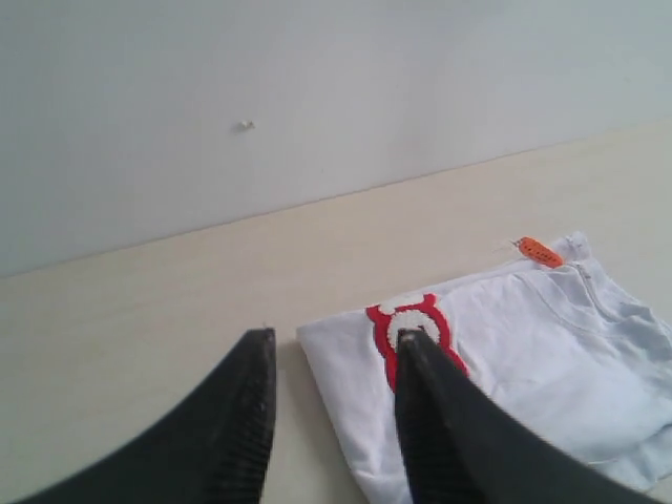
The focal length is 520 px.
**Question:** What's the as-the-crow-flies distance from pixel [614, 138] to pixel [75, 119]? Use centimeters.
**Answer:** 72.1 centimeters

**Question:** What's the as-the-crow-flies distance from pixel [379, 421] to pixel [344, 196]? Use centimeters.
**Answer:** 33.3 centimeters

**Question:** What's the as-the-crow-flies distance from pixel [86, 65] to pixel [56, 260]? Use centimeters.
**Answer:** 23.8 centimeters

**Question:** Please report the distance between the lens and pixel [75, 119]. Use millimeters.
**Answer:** 494 millimeters

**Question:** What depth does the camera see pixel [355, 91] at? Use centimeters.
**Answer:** 59.0 centimeters

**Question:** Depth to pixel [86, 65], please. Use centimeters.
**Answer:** 46.6 centimeters

